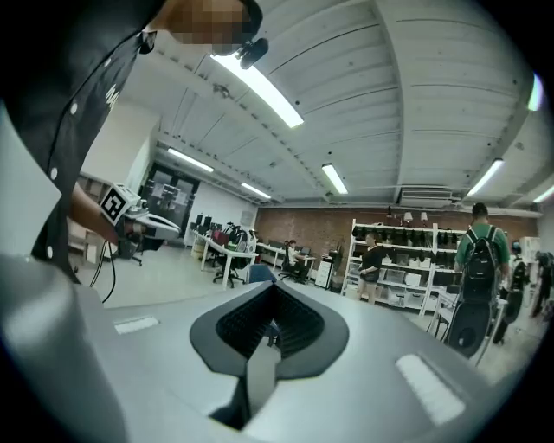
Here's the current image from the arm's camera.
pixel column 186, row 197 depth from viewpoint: 4.166 metres
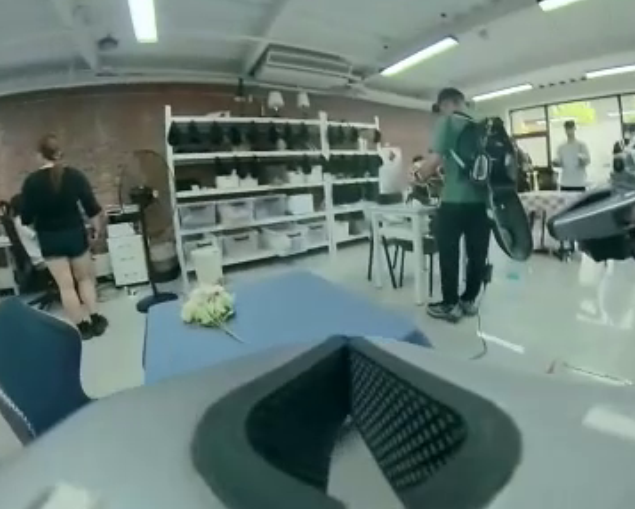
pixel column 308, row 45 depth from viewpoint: 2.784 metres
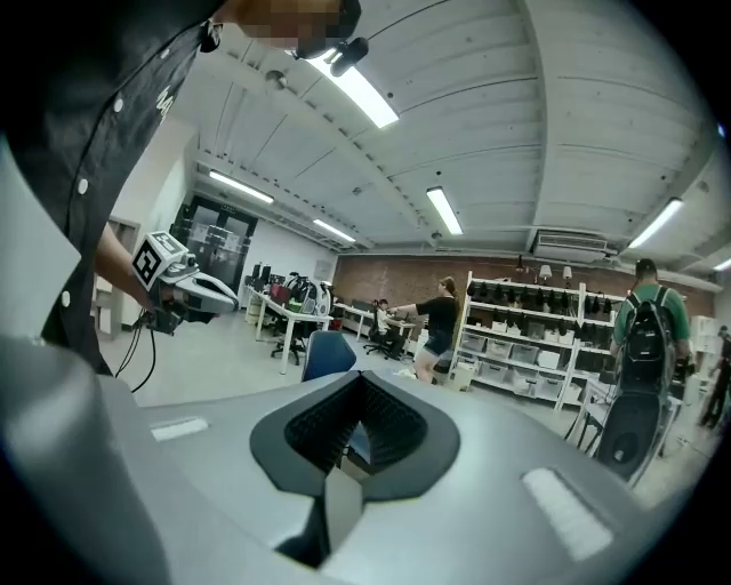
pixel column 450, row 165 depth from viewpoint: 1.687 metres
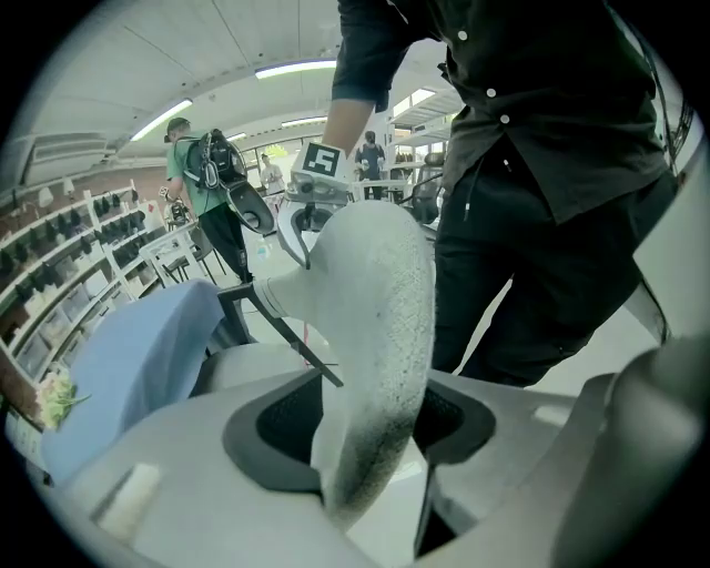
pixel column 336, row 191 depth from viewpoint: 0.230 metres
